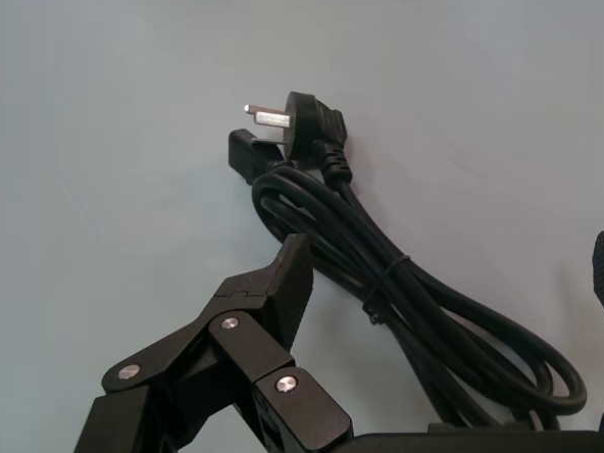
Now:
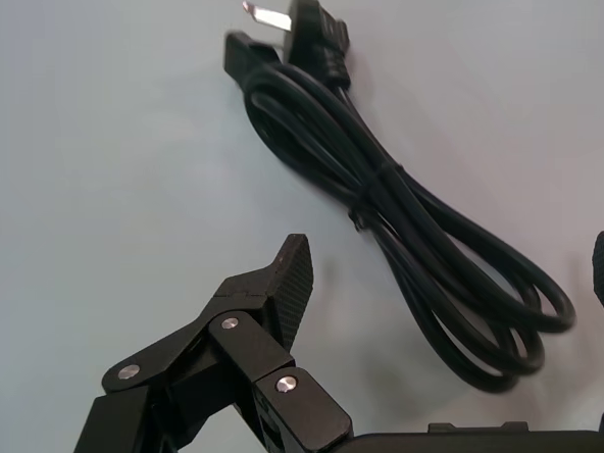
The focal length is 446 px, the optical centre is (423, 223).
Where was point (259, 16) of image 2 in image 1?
[260, 119]
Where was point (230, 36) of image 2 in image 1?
[233, 136]
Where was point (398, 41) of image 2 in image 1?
[391, 123]
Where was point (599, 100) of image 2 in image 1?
[586, 169]
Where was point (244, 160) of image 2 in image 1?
[256, 253]
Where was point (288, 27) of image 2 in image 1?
[287, 124]
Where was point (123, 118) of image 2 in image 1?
[136, 219]
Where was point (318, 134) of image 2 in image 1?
[327, 233]
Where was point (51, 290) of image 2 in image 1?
[81, 398]
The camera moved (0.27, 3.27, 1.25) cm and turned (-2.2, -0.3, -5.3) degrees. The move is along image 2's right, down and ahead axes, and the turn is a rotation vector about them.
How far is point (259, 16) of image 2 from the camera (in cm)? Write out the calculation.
In image 1: (260, 119)
Lens distortion: small
Corrected for the turn = (260, 119) rotated by (2.2, 0.3, 5.3) degrees = (272, 86)
Shift in y = 86 − 16 = 70 px
Pixels from centre = 86 − 223 = -137 px
Depth = (focal length × move down − pixels from centre × move ahead) ÷ shift = (446 × 3.27 − (-137) × 1.25) ÷ 70 = (1458.42 − (-171.25)) ÷ 70 = 1629.67 ÷ 70 = 23.3 cm
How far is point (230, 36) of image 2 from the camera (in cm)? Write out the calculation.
In image 1: (233, 136)
Lens distortion: small
Corrected for the turn = (233, 136) rotated by (2.2, 0.3, 5.3) degrees = (244, 101)
Shift in y = 101 − 36 = 65 px
Pixels from centre = 101 − 223 = -122 px
Depth = (focal length × move down − pixels from centre × move ahead) ÷ shift = (446 × 3.27 − (-122) × 1.25) ÷ 65 = (1458.42 − (-152.5)) ÷ 65 = 1610.92 ÷ 65 = 24.8 cm
